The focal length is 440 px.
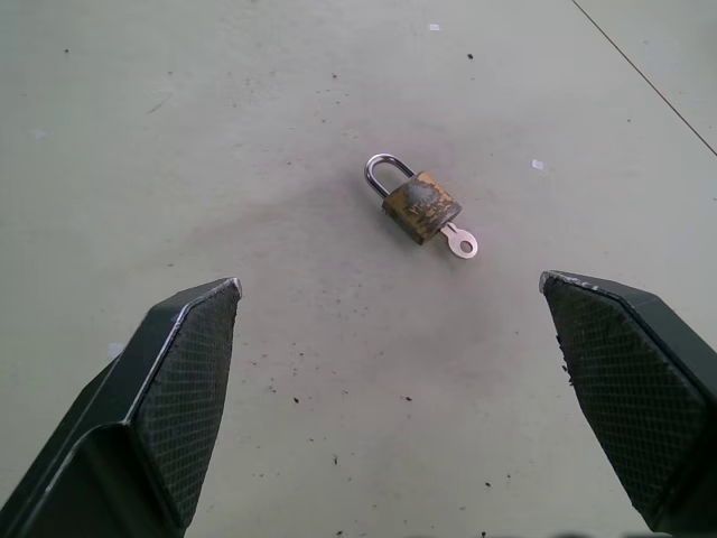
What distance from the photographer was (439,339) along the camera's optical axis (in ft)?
0.538

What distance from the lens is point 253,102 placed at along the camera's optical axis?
0.662 feet

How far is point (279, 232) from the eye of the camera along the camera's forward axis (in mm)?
176

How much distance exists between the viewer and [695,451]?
0.060m

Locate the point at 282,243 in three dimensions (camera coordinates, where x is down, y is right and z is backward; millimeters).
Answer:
(-10, -27, -174)

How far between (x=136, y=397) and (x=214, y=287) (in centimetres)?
3.3

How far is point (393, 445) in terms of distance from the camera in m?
0.144

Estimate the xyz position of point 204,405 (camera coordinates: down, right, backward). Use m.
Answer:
(0.024, -0.026, -0.078)

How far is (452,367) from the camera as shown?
0.158 metres

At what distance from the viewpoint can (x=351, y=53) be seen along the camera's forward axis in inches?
8.84

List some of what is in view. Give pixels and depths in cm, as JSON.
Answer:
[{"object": "key", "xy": [457, 241], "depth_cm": 18.2}, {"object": "brass padlock", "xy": [420, 206], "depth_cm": 17.8}]

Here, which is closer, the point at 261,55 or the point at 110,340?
the point at 110,340

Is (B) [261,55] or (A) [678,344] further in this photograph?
(B) [261,55]

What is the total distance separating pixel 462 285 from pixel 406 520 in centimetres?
8.6

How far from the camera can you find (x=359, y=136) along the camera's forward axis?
202mm

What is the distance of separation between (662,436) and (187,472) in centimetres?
7.2

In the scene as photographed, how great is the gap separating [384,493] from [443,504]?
1.8 cm

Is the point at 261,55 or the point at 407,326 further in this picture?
the point at 261,55
